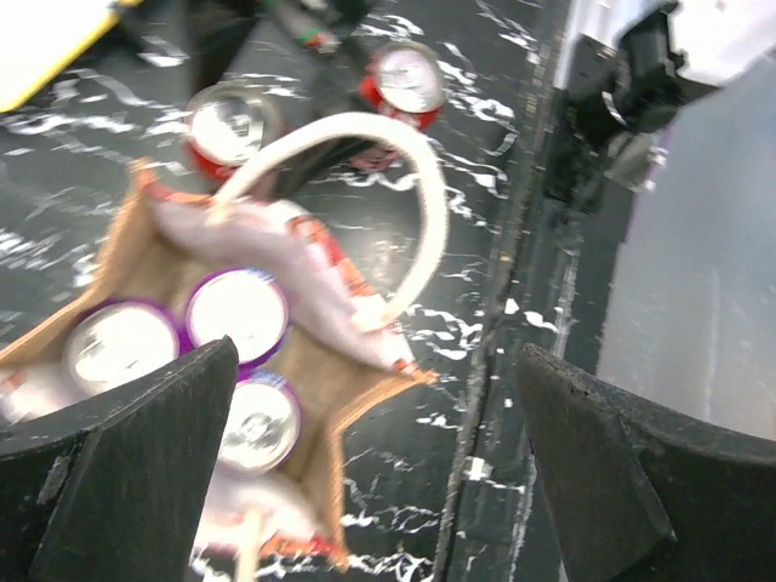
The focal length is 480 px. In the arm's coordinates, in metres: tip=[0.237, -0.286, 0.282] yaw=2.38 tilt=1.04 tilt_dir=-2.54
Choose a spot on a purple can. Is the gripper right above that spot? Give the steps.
Purple can: at (240, 303)
Spot straight below the gripper: (272, 355)
Gap right in the picture ≈ -0.033 m
Gap up in the picture ≈ 0.030 m
Picture right, in the arm's axes = (cos(yaw), sin(yaw)) = (cos(2.38), sin(2.38)) = (-0.724, 0.690)
Picture up, in the arm's axes = (-sin(yaw), cos(yaw)) = (-0.690, -0.724)
Move = gap right * picture right + gap up * picture up = -0.033 * (-0.724, 0.690) + 0.030 * (-0.690, -0.724) = (0.003, -0.044) m
Goal = tip + move = (0.237, -0.286) + (0.003, -0.044) = (0.240, -0.330) m
Length of the move = sqrt(0.003^2 + (-0.044)^2) = 0.044 m
Lined up (within 0.02 m)? 0.044 >= 0.02, so no
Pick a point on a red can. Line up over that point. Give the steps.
Red can: at (233, 120)
Spot straight below the gripper: (272, 355)
Gap right in the picture ≈ -0.043 m
Gap up in the picture ≈ 0.145 m
Picture right, in the arm's axes = (cos(yaw), sin(yaw)) = (cos(2.38), sin(2.38)) = (-0.724, 0.690)
Picture up, in the arm's axes = (-sin(yaw), cos(yaw)) = (-0.690, -0.724)
Move = gap right * picture right + gap up * picture up = -0.043 * (-0.724, 0.690) + 0.145 * (-0.690, -0.724) = (-0.069, -0.135) m
Goal = tip + move = (0.237, -0.286) + (-0.069, -0.135) = (0.168, -0.421) m
Length of the move = sqrt((-0.069)^2 + (-0.135)^2) = 0.152 m
Lined up before moving (within 0.02 m)? 0.152 >= 0.02, so no
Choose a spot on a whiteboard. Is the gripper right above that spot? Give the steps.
Whiteboard: at (44, 33)
Spot straight below the gripper: (272, 355)
Gap right in the picture ≈ -0.174 m
Gap up in the picture ≈ 0.228 m
Picture right, in the arm's axes = (cos(yaw), sin(yaw)) = (cos(2.38), sin(2.38)) = (-0.724, 0.690)
Picture up, in the arm's axes = (-sin(yaw), cos(yaw)) = (-0.690, -0.724)
Move = gap right * picture right + gap up * picture up = -0.174 * (-0.724, 0.690) + 0.228 * (-0.690, -0.724) = (-0.031, -0.285) m
Goal = tip + move = (0.237, -0.286) + (-0.031, -0.285) = (0.206, -0.571) m
Length of the move = sqrt((-0.031)^2 + (-0.285)^2) = 0.287 m
Lined up (within 0.02 m)? 0.287 >= 0.02, so no
